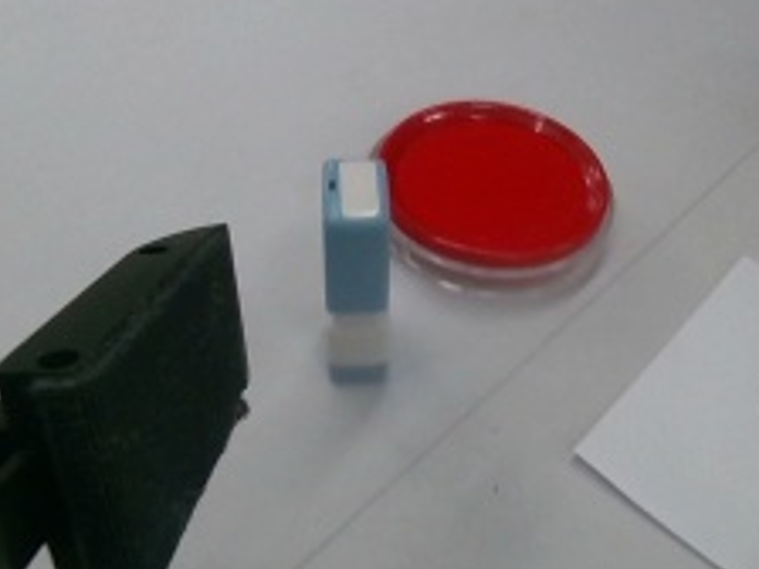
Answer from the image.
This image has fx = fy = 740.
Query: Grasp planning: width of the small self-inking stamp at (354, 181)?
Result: Around 1.4 cm, I'd say.
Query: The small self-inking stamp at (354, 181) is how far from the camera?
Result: 16.0 cm or so.
